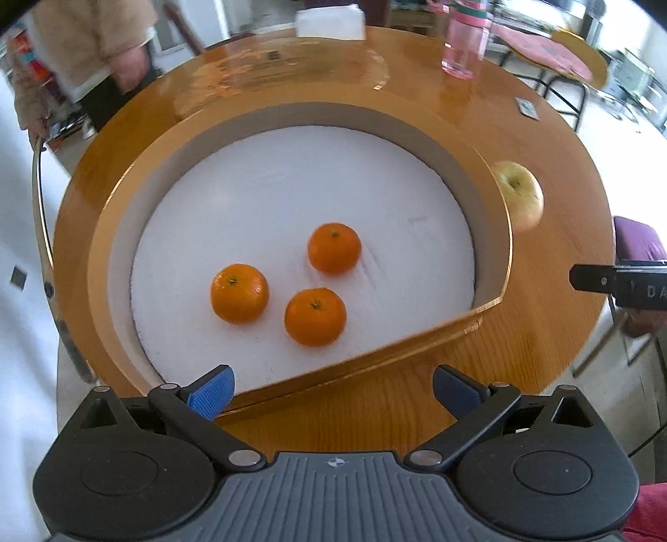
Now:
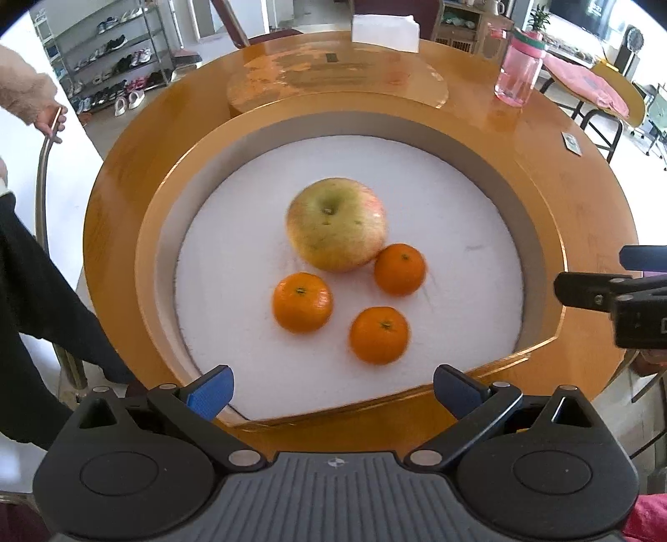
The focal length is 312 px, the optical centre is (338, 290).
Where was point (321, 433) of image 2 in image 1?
[272, 420]
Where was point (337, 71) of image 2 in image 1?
[278, 68]
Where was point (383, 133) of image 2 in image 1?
[321, 120]
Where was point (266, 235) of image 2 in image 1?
[209, 233]
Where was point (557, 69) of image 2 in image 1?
[513, 40]
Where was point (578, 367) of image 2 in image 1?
[547, 332]
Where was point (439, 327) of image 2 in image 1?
[382, 304]
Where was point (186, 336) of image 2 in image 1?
[142, 337]
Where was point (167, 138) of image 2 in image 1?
[124, 153]
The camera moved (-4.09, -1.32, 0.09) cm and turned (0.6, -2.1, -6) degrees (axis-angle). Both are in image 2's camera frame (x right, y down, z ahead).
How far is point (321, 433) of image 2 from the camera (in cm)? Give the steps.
Match in image 1: (272, 420)
Lens distortion: too large to triangulate
Depth by eye ≈ 22.8 cm
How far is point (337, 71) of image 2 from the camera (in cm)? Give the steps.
Match in image 1: (278, 68)
Lens distortion: too large to triangulate
Depth by eye ≈ 41.1 cm
